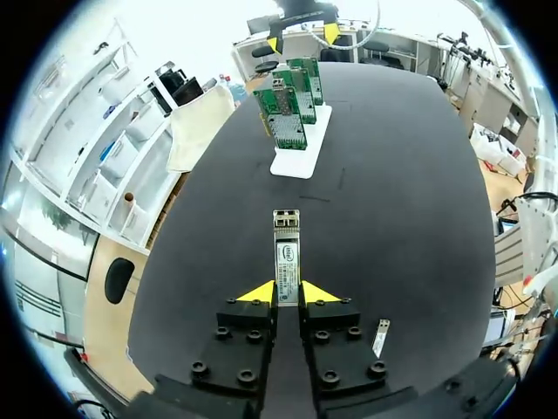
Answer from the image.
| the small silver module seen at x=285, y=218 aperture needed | 1.4 cm |
